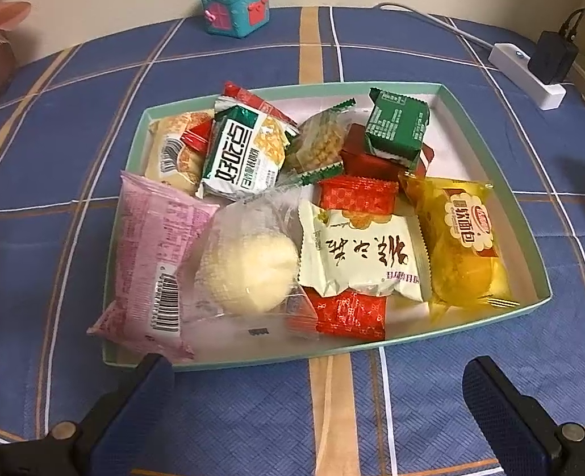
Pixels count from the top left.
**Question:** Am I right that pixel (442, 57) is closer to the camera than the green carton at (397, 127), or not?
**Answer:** no

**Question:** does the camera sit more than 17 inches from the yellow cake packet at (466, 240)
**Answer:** no

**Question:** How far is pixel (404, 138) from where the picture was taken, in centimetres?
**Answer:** 22.1 centimetres

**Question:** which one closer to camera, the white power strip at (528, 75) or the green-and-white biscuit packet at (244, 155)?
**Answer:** the green-and-white biscuit packet

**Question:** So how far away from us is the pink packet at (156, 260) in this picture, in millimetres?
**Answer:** 177 millimetres

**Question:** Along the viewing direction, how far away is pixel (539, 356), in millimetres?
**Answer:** 192 millimetres

